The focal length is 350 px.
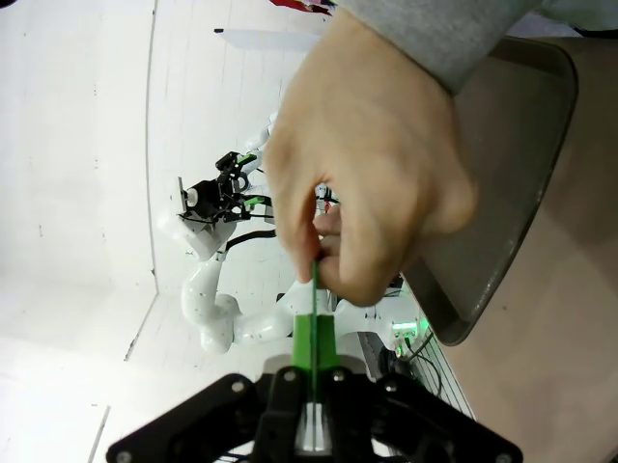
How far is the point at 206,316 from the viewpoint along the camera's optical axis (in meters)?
1.02

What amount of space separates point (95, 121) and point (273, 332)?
2.94 m

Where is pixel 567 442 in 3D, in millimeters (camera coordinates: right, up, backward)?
(314, -246, -281)

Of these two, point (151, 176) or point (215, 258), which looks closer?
point (215, 258)

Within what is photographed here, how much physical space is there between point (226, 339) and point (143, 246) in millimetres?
2771

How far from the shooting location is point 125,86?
2.63 m

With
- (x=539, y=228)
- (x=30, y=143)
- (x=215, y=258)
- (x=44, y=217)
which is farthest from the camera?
(x=44, y=217)

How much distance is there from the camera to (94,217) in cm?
317.6

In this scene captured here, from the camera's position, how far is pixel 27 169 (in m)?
2.83

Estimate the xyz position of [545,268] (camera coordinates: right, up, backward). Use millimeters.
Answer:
(316, -38, -387)

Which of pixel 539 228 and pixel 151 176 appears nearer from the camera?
pixel 539 228

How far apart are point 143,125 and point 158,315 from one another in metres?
1.94

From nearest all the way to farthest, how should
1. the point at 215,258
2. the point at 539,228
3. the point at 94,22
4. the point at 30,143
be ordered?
the point at 539,228 < the point at 215,258 < the point at 94,22 < the point at 30,143

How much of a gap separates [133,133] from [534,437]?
11.197 feet

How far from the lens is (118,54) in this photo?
2489 millimetres

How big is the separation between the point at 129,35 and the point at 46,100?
1127 millimetres

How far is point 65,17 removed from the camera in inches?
87.09

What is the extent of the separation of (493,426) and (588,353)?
0.22 m

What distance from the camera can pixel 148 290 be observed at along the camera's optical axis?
11.933ft

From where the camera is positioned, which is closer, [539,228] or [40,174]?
[539,228]

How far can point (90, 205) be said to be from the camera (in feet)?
10.20

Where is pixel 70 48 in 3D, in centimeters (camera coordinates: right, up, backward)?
(-229.3, 183.7, -237.2)

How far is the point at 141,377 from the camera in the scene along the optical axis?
2652 millimetres
